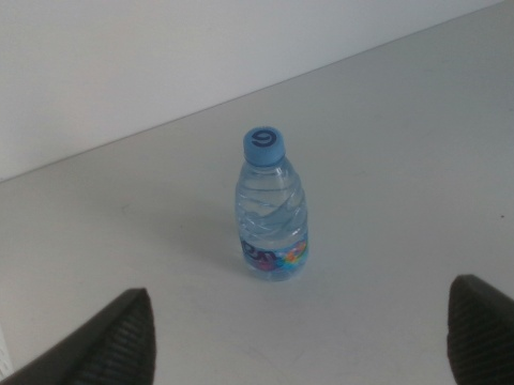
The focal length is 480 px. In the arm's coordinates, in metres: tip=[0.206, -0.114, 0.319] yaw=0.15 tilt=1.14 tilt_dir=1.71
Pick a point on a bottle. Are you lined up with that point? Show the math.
Bottle: at (272, 219)
Where the gripper would land if lowered straight down: below the image
Gap right in the image ~ -0.018 m
Gap up in the image ~ 0.209 m
Image right, in the arm's axes = (cos(yaw), sin(yaw)) = (cos(0.15), sin(0.15)) = (0.989, 0.149)
Image up, in the arm's axes = (-sin(yaw), cos(yaw)) = (-0.149, 0.989)
Move = gap right * image right + gap up * image up = -0.018 * (0.989, 0.149) + 0.209 * (-0.149, 0.989) = (-0.049, 0.204) m
New position = tip + move = (0.206, -0.114) + (-0.049, 0.204) = (0.157, 0.090) m
Distance to move = sqrt((-0.049)**2 + 0.204**2) = 0.210 m
Lined up (within 0.02 m)? 0.210 >= 0.02, so no
